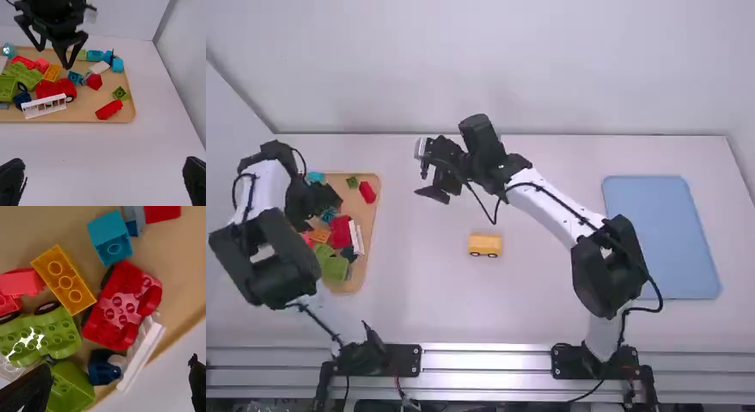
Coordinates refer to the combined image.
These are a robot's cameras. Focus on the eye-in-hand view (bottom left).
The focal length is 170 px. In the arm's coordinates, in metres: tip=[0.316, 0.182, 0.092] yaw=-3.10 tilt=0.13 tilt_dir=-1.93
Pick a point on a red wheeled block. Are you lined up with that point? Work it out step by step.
Red wheeled block: at (118, 309)
Spot straight below the gripper: (116, 315)
Offset right in the picture ≈ 0.002 m
Offset up in the picture ≈ 0.007 m
Picture right, in the arm's axes = (cos(yaw), sin(yaw)) = (cos(-3.10), sin(-3.10)) = (-0.999, -0.042)
Picture up, in the arm's axes = (-sin(yaw), cos(yaw)) = (0.042, -0.999)
Move = offset right · picture right + offset up · picture up = 0.002 · (-0.999, -0.042) + 0.007 · (0.042, -0.999) = (-0.002, -0.007) m
New position = tip + move = (0.316, 0.182) + (-0.002, -0.007) = (0.314, 0.175) m
Distance to move = √((-0.002)² + (-0.007)²) = 0.007 m
Lined up (within 0.02 m)? 0.007 < 0.02, so yes
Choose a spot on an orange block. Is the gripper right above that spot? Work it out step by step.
Orange block: at (64, 281)
Spot straight below the gripper: (116, 315)
Offset right in the picture ≈ -0.050 m
Offset up in the picture ≈ 0.037 m
Picture right, in the arm's axes = (cos(yaw), sin(yaw)) = (cos(-3.10), sin(-3.10)) = (-0.999, -0.042)
Picture up, in the arm's axes = (-sin(yaw), cos(yaw)) = (0.042, -0.999)
Move = offset right · picture right + offset up · picture up = -0.050 · (-0.999, -0.042) + 0.037 · (0.042, -0.999) = (0.052, -0.035) m
New position = tip + move = (0.316, 0.182) + (0.052, -0.035) = (0.368, 0.147) m
Distance to move = √(0.052² + (-0.035)²) = 0.063 m
Lined up (within 0.02 m)? 0.063 ≥ 0.02, so no
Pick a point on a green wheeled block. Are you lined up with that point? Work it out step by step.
Green wheeled block: at (35, 335)
Spot straight below the gripper: (116, 315)
Offset right in the picture ≈ -0.090 m
Offset up in the picture ≈ -0.022 m
Picture right, in the arm's axes = (cos(yaw), sin(yaw)) = (cos(-3.10), sin(-3.10)) = (-0.999, -0.042)
Picture up, in the arm's axes = (-sin(yaw), cos(yaw)) = (0.042, -0.999)
Move = offset right · picture right + offset up · picture up = -0.090 · (-0.999, -0.042) + (-0.022) · (0.042, -0.999) = (0.089, 0.026) m
New position = tip + move = (0.316, 0.182) + (0.089, 0.026) = (0.405, 0.208) m
Distance to move = √(0.089² + 0.026²) = 0.093 m
Lined up (within 0.02 m)? 0.093 ≥ 0.02, so no
